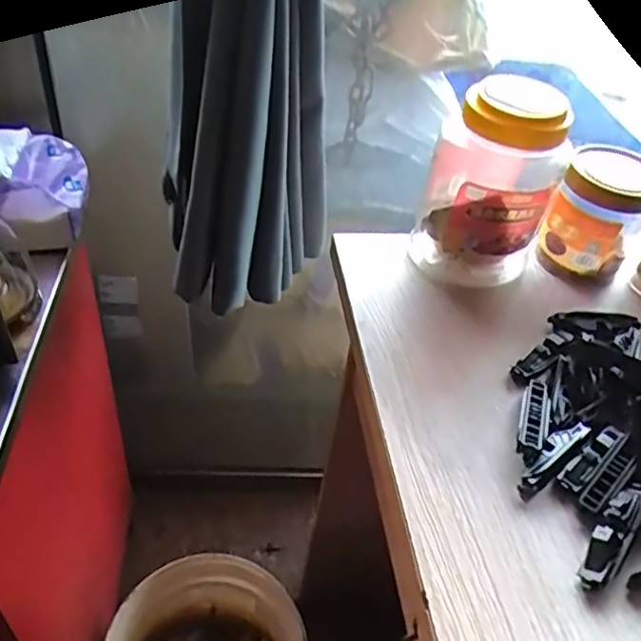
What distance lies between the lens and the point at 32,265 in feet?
2.044

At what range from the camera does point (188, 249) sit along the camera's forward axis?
621 millimetres

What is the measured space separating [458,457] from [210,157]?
33.9cm

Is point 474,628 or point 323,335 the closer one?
point 474,628

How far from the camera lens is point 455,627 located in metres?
0.355

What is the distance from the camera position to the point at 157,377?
1294 mm

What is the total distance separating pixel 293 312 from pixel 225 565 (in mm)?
590

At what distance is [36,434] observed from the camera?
2.331 feet

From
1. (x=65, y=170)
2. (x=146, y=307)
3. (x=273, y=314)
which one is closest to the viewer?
(x=65, y=170)

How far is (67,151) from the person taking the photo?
2.257 ft

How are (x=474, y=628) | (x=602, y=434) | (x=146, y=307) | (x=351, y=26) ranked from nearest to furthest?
(x=474, y=628), (x=602, y=434), (x=351, y=26), (x=146, y=307)

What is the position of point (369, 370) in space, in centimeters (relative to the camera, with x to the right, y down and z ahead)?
(3.9, 4.0, 49.1)

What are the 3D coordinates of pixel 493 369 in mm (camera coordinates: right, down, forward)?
(144, 41, 518)

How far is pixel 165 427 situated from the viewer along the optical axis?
4.474 feet

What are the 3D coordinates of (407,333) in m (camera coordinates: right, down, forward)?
(0.076, 0.011, 0.543)

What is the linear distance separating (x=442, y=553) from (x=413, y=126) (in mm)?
912

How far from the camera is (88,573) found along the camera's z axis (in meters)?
0.930

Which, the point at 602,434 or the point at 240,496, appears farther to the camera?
the point at 240,496

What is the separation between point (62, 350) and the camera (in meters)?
0.612

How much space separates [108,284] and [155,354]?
21.9 cm

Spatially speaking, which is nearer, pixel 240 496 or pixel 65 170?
pixel 65 170

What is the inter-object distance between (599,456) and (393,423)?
0.472ft

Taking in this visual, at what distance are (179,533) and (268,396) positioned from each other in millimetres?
361
